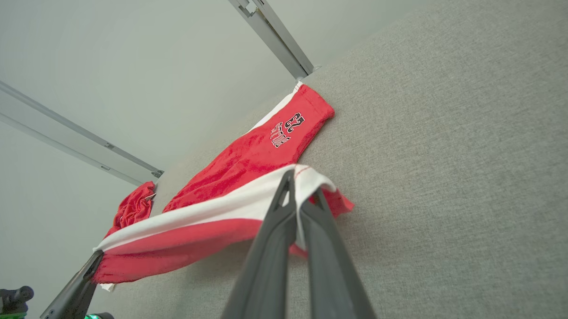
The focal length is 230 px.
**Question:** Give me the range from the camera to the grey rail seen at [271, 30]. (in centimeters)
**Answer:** about 67.0 centimeters

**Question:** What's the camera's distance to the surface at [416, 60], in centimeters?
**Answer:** about 27.2 centimeters

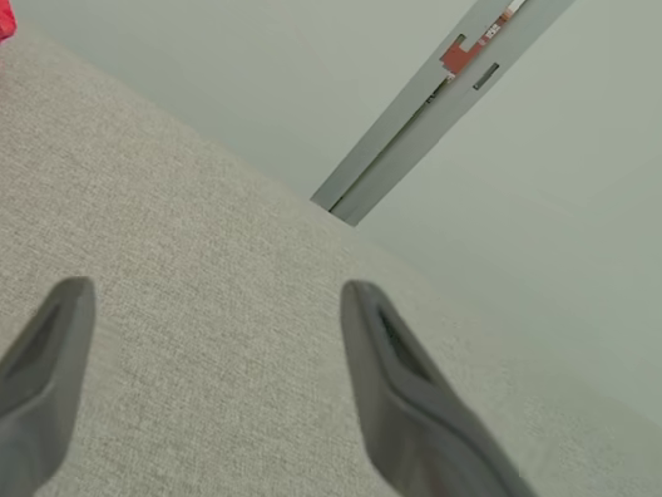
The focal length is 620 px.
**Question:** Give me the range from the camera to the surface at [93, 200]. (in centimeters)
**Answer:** about 29.3 centimeters

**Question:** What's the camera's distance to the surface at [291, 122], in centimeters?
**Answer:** about 75.8 centimeters

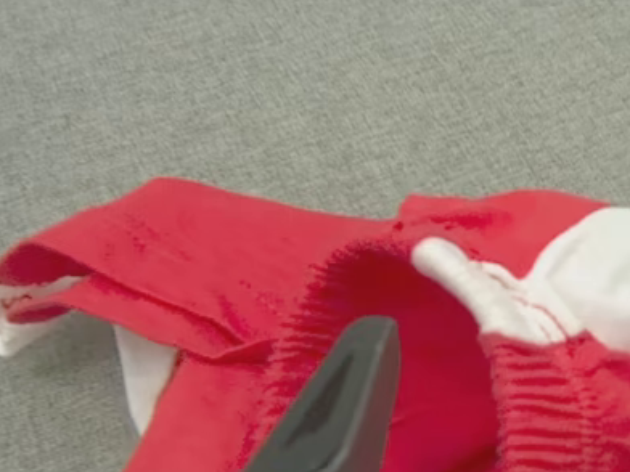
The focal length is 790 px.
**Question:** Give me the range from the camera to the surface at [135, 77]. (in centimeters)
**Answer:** about 26.6 centimeters

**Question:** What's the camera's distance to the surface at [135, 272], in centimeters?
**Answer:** about 17.0 centimeters

